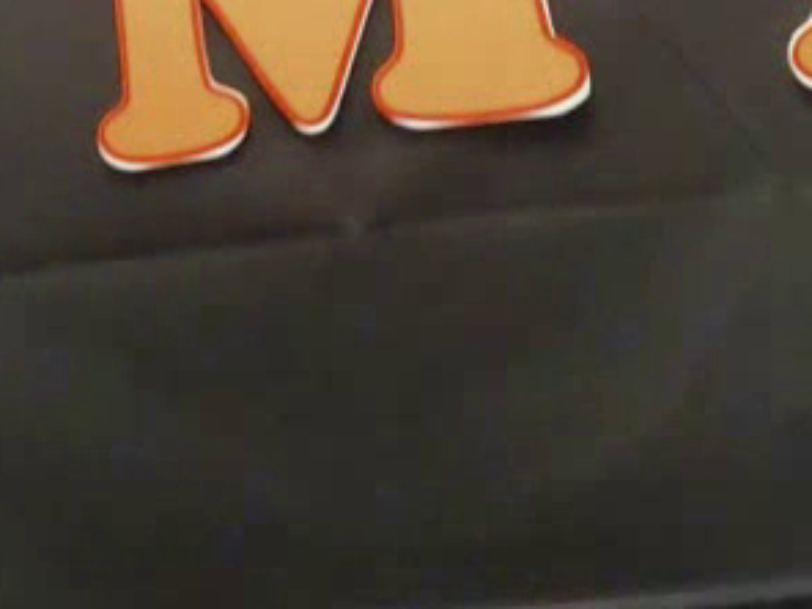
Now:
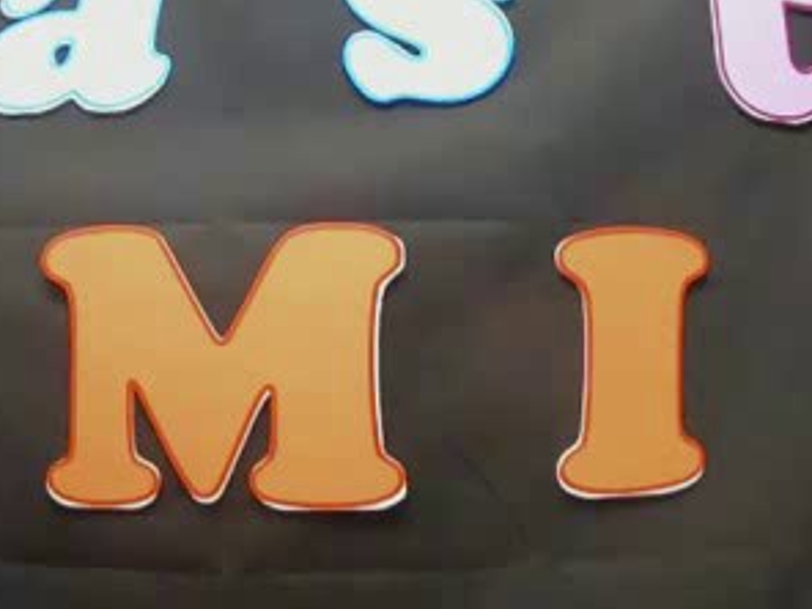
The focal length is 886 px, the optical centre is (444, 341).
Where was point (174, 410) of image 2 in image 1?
[257, 15]
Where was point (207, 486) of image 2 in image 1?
[313, 109]
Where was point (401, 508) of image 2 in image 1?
[586, 112]
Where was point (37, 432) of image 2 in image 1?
[80, 82]
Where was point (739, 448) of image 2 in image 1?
out of view
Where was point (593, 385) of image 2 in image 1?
out of view
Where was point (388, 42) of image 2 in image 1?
out of view
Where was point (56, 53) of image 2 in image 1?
out of view
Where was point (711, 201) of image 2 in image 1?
out of view
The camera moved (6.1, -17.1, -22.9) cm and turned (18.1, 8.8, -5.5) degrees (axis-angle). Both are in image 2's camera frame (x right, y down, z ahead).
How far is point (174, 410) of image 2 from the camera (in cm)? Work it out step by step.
In image 1: (257, 15)
Lens distortion: too large to triangulate
Estimated depth: about 86.8 cm
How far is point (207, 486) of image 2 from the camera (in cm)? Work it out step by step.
In image 1: (313, 109)
Lens distortion: too large to triangulate
Estimated depth: about 86.4 cm
